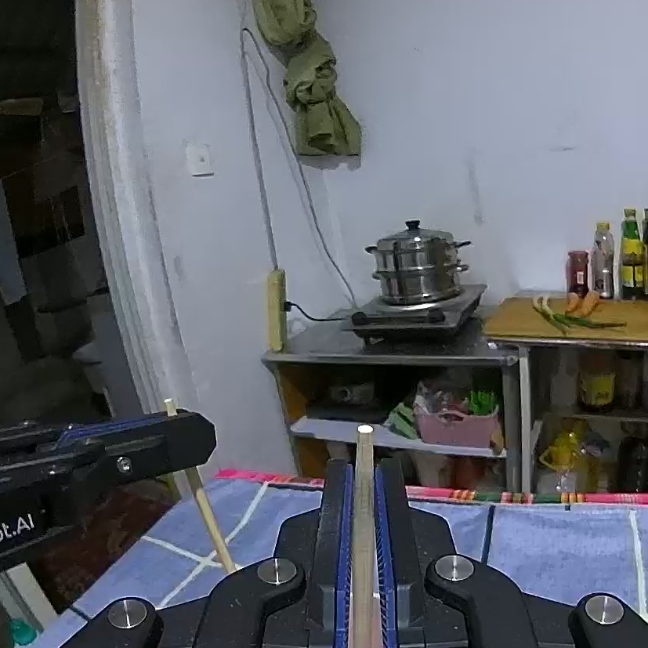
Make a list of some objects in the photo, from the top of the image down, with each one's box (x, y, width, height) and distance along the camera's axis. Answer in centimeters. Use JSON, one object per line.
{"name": "green bottle", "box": [619, 208, 28, 91], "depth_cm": 125.0}
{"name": "pink plastic basket", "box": [415, 410, 83, 37], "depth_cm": 124.5}

